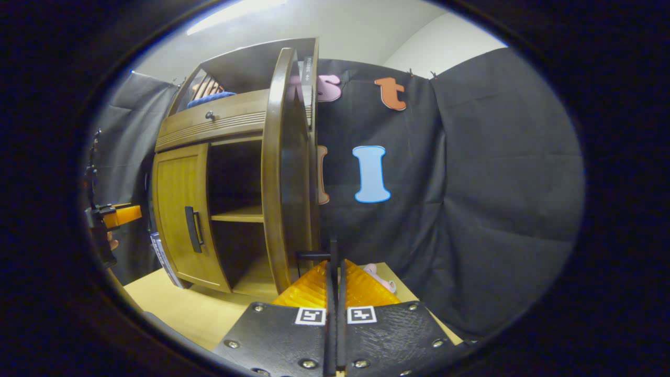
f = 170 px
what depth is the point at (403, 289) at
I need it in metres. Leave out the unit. 0.516
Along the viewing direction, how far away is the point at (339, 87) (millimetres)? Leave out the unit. 763
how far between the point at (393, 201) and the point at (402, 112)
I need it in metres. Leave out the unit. 0.594
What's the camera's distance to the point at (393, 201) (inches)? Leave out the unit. 31.8
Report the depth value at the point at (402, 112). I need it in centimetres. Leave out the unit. 81.5
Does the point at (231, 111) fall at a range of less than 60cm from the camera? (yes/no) yes
